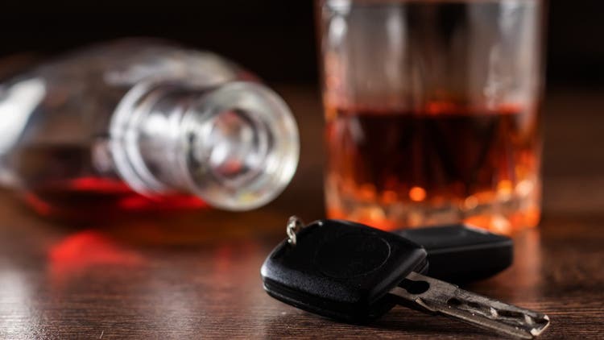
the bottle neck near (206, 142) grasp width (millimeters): 34
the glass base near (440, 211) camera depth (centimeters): 41.0
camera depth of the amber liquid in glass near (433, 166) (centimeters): 40.9
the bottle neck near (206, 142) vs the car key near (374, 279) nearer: car key
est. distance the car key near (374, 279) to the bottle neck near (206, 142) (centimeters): 10.4
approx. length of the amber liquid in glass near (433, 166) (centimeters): 6.7
